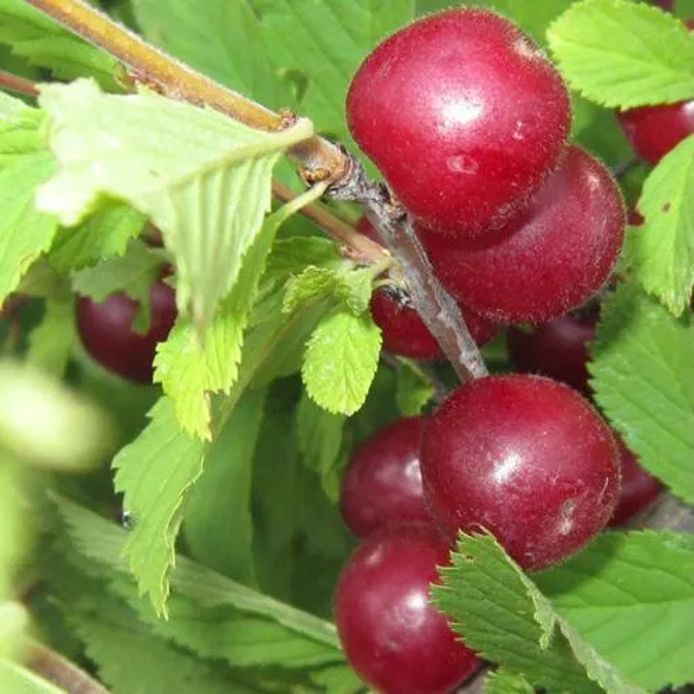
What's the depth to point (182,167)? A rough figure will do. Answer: Roughly 10cm.
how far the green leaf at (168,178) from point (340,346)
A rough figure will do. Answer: My estimate is 3cm.
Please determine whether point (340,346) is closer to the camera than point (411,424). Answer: yes
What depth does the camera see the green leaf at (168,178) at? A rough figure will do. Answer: The camera is 10cm from the green leaf at (168,178).
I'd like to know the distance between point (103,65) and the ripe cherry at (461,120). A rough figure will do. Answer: 3cm
